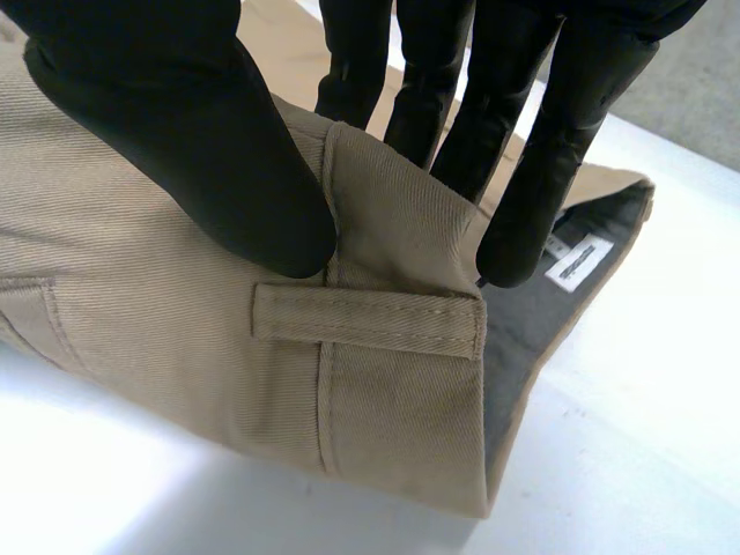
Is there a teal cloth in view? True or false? False
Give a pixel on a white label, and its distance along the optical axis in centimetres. x=575, y=264, 26.0 cm
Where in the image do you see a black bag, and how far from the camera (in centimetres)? This photo doesn't show any black bag.
